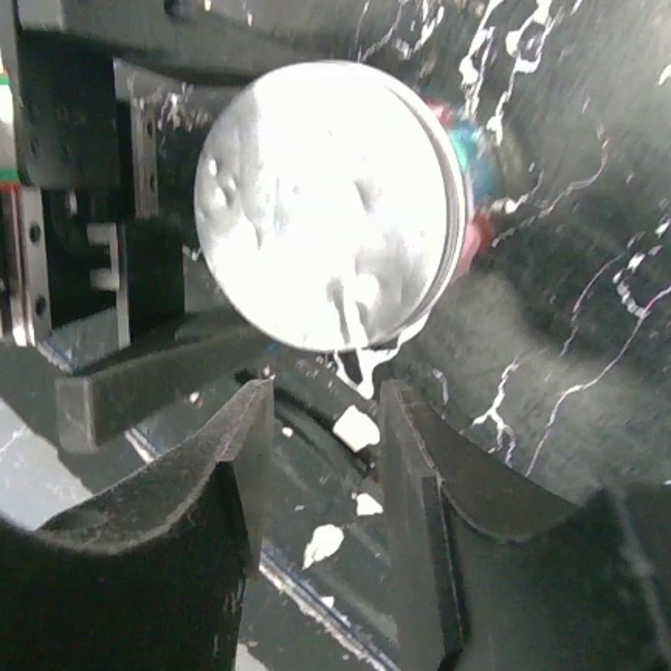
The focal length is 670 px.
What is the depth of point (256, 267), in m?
0.206
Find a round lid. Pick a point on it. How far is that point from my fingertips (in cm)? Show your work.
Where the fingertips would meet: pixel (325, 392), depth ≈ 14.9 cm
Round lid: pixel (326, 205), depth ≈ 19.0 cm
Ahead = object depth − fingertip depth = 19.0 − 14.9 = 4.1 cm
Right of the fingertips ≈ 0.0 cm
Down from the fingertips ≈ -4.7 cm
Distance = √(ahead² + right² + down²) = √(4.1² + 0.0² + (-4.7)²) = 6.2 cm
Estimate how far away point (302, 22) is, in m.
0.255
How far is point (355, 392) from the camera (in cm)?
29.1
